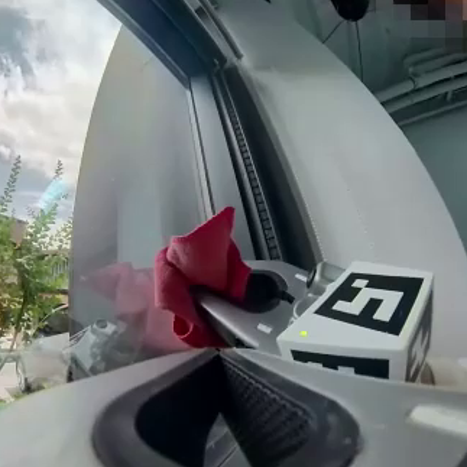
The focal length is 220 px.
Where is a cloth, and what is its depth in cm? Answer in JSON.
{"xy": [204, 258], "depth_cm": 17.5}
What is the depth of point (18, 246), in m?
1.516
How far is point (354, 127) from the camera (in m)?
0.341
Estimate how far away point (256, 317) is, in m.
0.163
